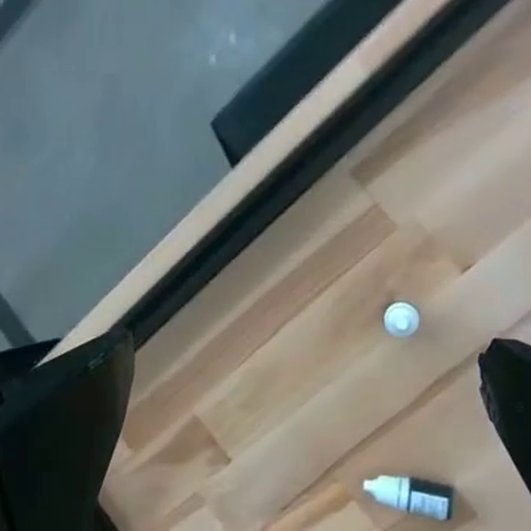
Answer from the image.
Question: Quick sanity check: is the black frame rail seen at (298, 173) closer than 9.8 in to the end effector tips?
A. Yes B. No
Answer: A.

